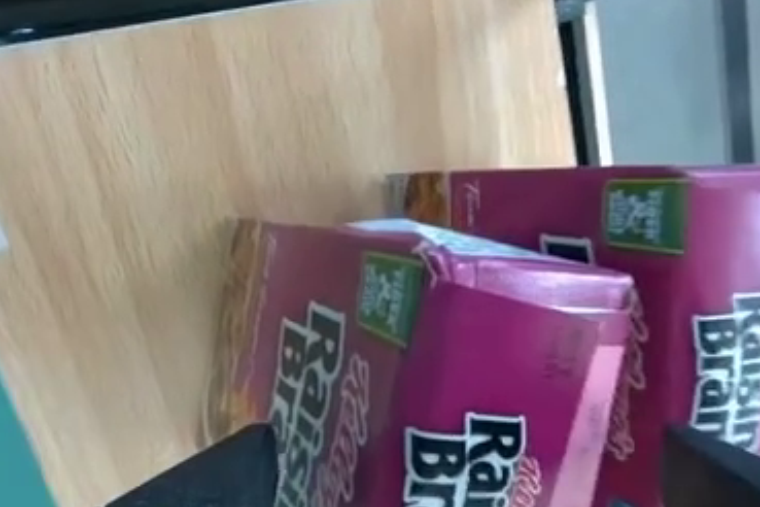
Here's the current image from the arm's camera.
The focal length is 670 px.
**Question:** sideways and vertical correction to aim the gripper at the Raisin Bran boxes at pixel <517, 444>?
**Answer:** Jog 0.006 m right and 0.006 m up.

